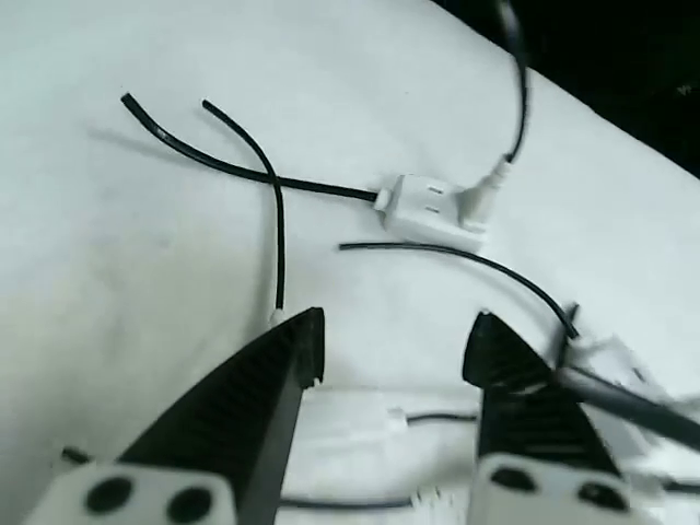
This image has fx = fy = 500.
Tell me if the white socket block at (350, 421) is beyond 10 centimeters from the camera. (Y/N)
Y
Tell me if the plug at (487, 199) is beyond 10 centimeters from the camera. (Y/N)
Y
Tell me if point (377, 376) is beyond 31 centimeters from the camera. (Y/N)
N
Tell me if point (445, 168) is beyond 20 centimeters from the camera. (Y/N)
Y
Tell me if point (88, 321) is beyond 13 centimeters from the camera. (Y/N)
Y
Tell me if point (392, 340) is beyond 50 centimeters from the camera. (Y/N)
N
